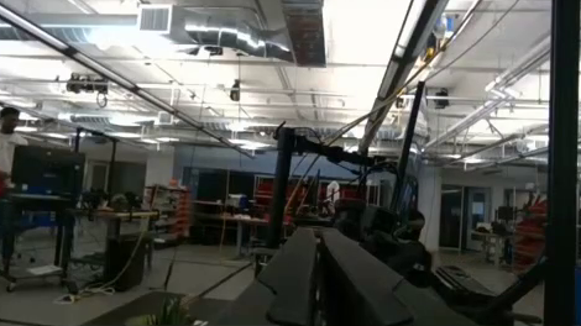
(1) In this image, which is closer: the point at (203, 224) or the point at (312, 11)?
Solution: the point at (312, 11)
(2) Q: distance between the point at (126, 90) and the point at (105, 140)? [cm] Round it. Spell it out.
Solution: seventy centimetres
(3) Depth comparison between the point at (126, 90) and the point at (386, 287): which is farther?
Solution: the point at (126, 90)
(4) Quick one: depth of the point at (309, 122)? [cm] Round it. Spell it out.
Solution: five hundred forty-one centimetres
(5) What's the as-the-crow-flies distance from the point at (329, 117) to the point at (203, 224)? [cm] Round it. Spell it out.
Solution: two hundred seventeen centimetres
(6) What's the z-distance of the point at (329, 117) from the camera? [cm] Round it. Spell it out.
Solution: five hundred thirty-five centimetres
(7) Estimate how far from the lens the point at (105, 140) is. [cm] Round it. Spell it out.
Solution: five hundred thirteen centimetres
